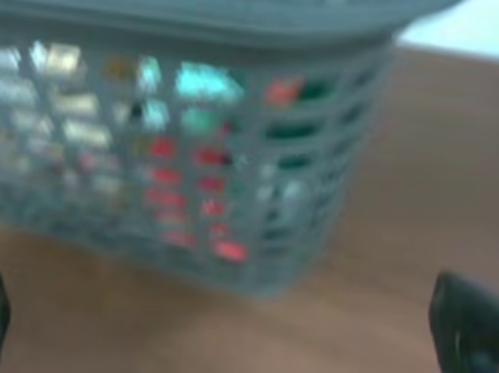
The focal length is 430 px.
Prompt: How far should the end effector advance along its axis to be level with the basket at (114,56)? Give it in mm. Number only.
Response: 102

Prompt: Quick one: lateral offset from the jaws to the basket? Give it in mm.
Response: left: 45

Prompt: In the wrist cam, what up/down offset separates the end effector's pointing axis from the basket? Give it in mm.
Response: up: 28

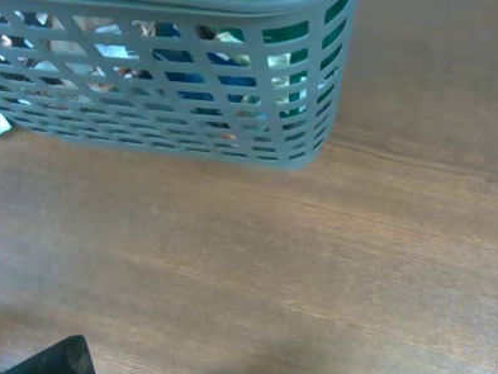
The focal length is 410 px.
Prompt: How far should the end effector advance along its axis to be level with the basket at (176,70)? Give it in mm. Number only.
Response: 205

Prompt: Quick one: lateral offset from the jaws to the basket? Give it in mm.
Response: left: 80

Prompt: In the wrist cam, what up/down offset separates the end effector's pointing axis from the basket? Give it in mm.
Response: up: 41

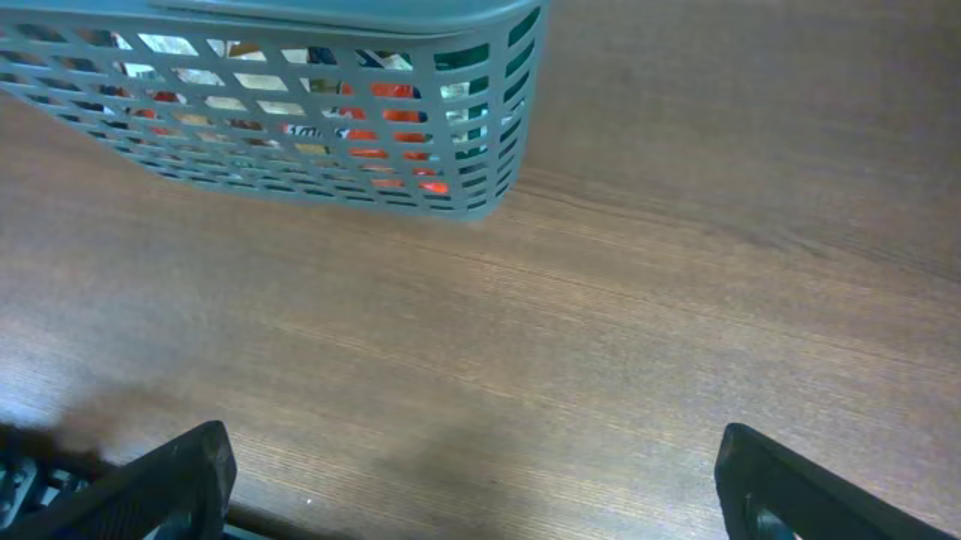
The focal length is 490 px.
Prompt: How far should the end effector advance along its axis to be level with the basket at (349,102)? Give it in mm. Number only.
Response: 198

Prompt: Quick one: lateral offset from the jaws to the basket? Give it in mm.
Response: left: 69

Prompt: In the wrist cam, what up/down offset separates the end effector's pointing axis from the basket? Give it in mm.
Response: up: 44

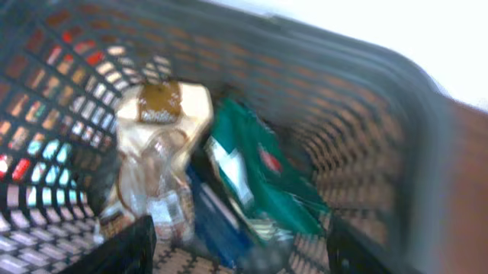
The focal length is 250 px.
Prompt: How far should the end effector advance along its axis to be level with the basket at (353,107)? Give it in mm. Number only.
Response: 192

Prompt: Quick one: lateral offset from the jaws to the basket? Give it in mm.
Response: right: 123

